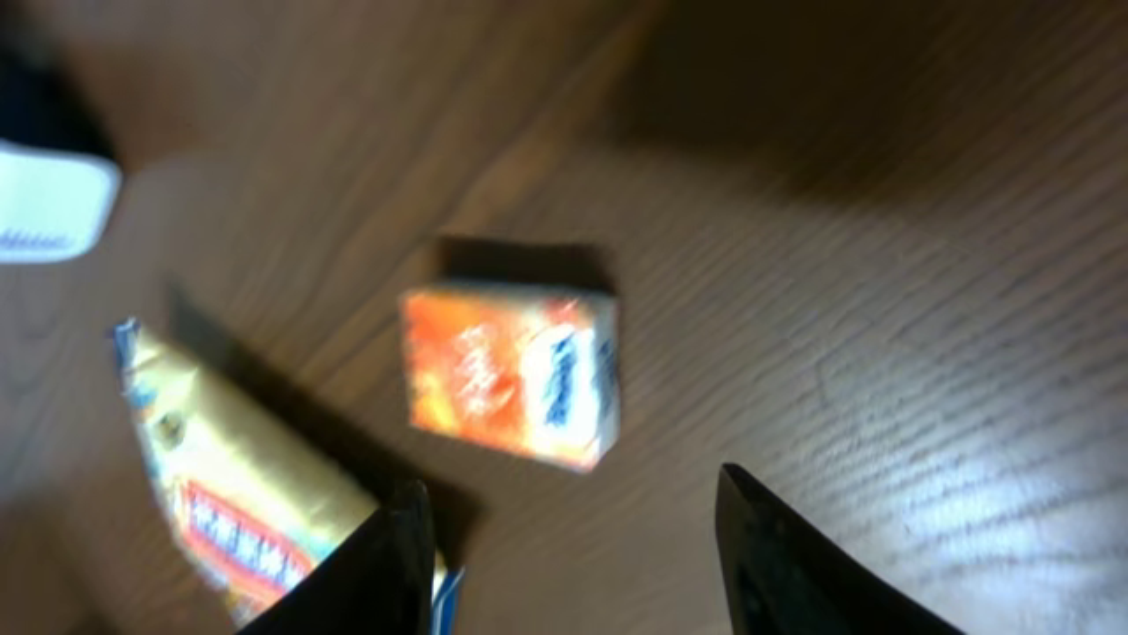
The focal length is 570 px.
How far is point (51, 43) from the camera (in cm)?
30.1
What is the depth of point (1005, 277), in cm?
13.4
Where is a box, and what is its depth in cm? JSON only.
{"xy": [512, 374], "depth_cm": 17.4}
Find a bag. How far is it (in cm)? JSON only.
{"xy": [210, 477], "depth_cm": 25.7}
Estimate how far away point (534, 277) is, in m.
0.195
